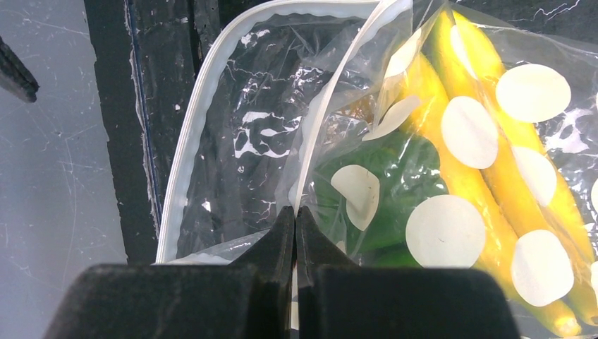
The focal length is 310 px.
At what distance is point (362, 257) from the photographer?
0.383ft

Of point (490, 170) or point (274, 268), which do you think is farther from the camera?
point (490, 170)

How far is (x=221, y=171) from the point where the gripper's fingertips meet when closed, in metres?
0.149

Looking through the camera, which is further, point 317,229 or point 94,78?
point 94,78

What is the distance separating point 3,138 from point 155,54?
263 mm

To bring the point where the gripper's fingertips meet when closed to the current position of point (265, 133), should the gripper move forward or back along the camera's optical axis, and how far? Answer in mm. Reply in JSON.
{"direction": "forward", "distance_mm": 110}

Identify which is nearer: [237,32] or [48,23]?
[237,32]

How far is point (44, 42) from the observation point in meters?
0.330

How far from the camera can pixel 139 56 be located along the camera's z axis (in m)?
0.292

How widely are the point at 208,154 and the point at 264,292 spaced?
10.08 inches

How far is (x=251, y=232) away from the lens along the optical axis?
0.280m

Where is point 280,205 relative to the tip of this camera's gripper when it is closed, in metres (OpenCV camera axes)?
(-0.009, 0.011, 0.114)

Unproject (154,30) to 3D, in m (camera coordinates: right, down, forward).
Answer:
(-0.136, -0.133, 0.284)

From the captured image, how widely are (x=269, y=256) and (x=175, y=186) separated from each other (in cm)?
23.7

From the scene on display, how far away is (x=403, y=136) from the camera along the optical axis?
11.4 centimetres

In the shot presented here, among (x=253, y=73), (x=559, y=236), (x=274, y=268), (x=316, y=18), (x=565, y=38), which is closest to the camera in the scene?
(x=274, y=268)

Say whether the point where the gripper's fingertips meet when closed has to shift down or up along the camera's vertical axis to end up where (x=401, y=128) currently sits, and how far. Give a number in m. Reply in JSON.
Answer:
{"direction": "up", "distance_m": 0.034}

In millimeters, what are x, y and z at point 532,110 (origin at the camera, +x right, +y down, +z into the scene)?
(87, -23, 112)

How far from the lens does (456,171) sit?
10.8 centimetres

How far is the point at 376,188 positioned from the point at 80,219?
377 mm

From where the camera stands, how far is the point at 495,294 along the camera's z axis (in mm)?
33

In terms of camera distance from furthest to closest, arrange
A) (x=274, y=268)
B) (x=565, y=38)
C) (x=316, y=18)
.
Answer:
(x=316, y=18) > (x=565, y=38) > (x=274, y=268)

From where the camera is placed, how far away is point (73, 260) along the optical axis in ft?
1.216

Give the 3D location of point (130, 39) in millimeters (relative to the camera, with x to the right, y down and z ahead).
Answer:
(-163, -127, 291)

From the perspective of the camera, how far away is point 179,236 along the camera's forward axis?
12.13 inches

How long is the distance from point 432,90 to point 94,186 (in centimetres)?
36.0

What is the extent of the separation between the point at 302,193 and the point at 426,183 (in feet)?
0.162
